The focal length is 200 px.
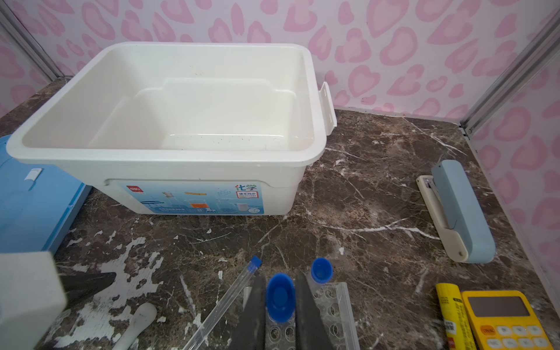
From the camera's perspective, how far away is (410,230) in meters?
0.331

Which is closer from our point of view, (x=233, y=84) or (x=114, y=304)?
(x=114, y=304)

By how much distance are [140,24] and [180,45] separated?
0.885 ft

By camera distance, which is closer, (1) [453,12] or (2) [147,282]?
(2) [147,282]

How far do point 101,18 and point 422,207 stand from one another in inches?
31.74

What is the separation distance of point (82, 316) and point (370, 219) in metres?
0.440

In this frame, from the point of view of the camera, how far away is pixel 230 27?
445 mm

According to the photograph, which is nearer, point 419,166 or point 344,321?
point 344,321

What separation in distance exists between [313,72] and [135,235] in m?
0.364

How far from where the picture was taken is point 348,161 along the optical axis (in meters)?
0.413

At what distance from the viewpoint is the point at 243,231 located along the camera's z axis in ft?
1.070

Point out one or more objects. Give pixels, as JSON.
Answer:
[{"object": "bin", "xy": [169, 169]}]

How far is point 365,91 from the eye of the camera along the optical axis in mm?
504

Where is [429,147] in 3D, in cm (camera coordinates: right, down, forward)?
(33.9, -6.0, 44.0)

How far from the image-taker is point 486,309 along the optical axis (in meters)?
0.256

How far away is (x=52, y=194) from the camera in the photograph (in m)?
0.353

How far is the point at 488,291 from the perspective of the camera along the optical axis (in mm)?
268

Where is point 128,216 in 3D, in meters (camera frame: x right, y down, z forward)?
(-0.259, 0.066, 0.339)
